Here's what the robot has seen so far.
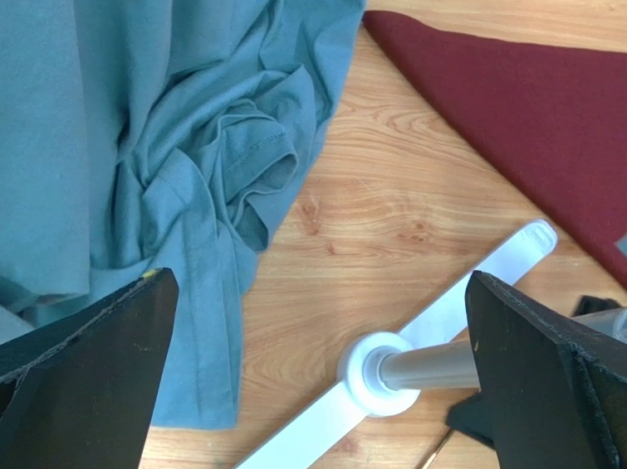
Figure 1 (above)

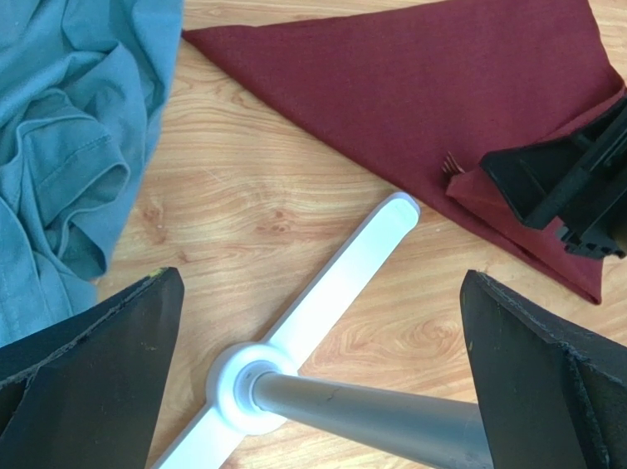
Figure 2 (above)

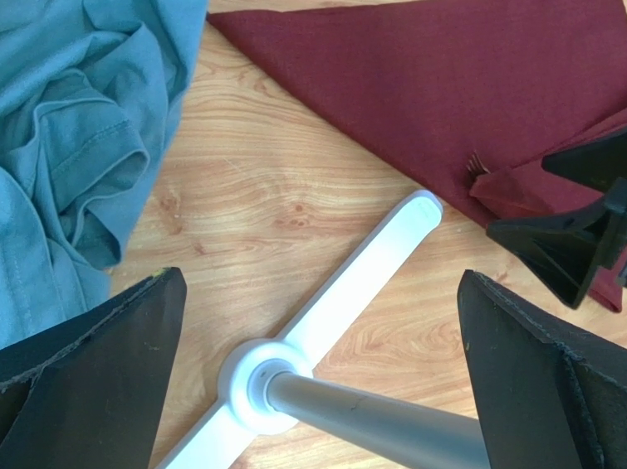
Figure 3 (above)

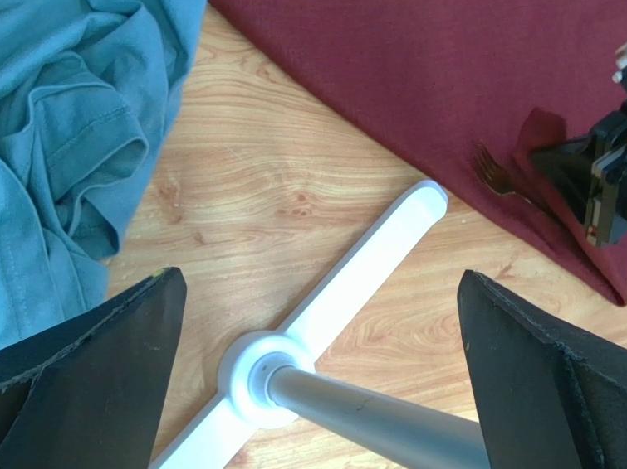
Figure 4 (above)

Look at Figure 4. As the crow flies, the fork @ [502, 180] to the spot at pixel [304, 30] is 21 cm.
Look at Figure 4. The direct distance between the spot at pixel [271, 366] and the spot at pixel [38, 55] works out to 22 cm.
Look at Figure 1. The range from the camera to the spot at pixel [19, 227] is 22 cm.
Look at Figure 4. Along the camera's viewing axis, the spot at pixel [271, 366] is 33 cm out.
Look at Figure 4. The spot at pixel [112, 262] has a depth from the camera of 33 cm.
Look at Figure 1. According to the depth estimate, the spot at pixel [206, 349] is 37 cm from the camera.
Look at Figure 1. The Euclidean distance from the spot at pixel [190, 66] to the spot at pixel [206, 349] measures 20 cm.
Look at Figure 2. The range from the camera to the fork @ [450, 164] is 48 cm.
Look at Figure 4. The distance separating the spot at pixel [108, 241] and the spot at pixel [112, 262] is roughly 2 cm.
